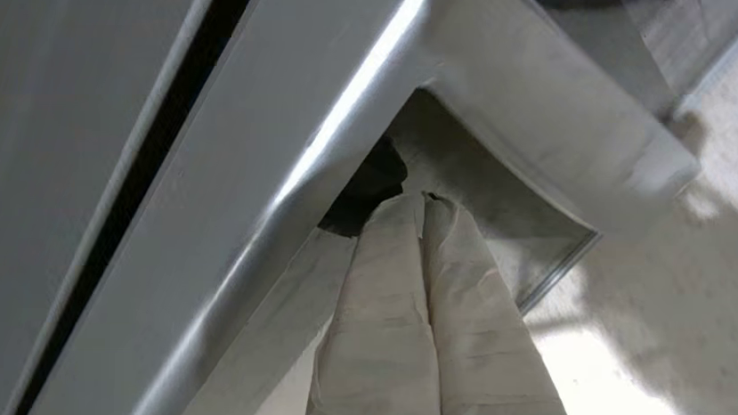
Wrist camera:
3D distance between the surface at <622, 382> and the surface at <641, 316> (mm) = 41
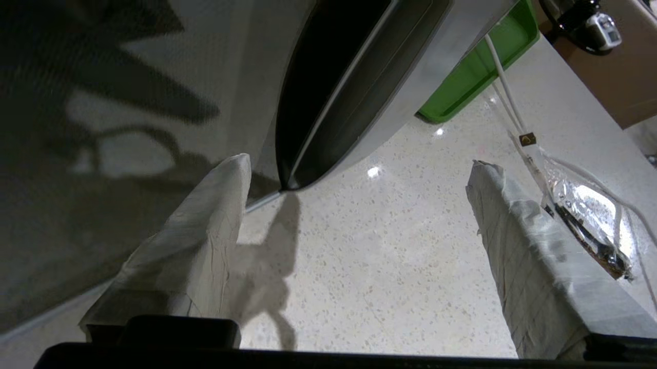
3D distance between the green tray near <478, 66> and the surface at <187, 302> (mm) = 534
